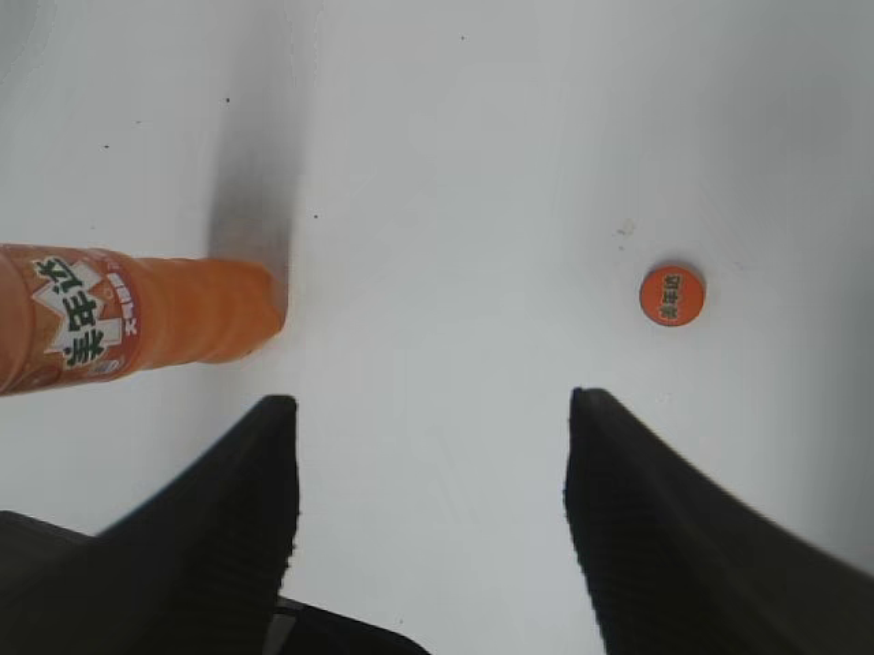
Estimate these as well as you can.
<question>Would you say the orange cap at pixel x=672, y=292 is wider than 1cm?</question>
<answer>yes</answer>
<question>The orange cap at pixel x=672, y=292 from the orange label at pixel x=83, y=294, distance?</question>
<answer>Estimated: 26.0cm.</answer>
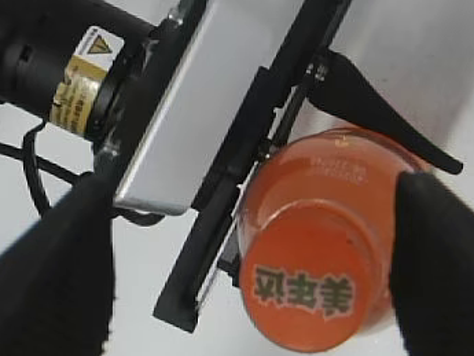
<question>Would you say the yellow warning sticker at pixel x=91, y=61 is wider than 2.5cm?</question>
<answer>no</answer>
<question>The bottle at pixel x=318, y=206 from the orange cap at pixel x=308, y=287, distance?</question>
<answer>Estimated: 2.0cm.</answer>
